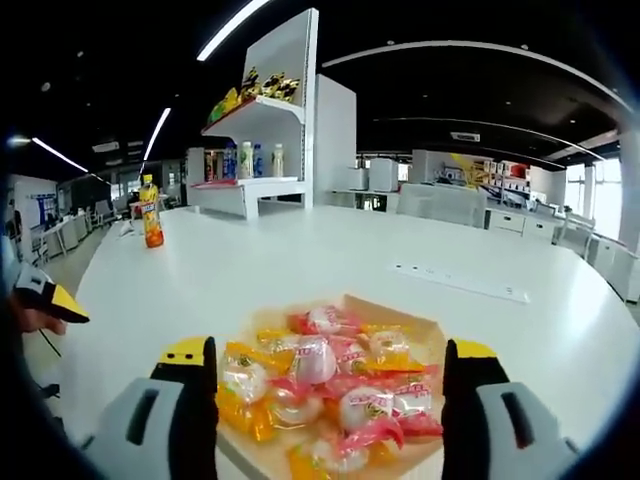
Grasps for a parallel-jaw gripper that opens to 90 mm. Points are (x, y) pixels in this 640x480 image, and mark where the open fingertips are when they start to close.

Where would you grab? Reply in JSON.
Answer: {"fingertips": [[280, 355], [349, 372]]}

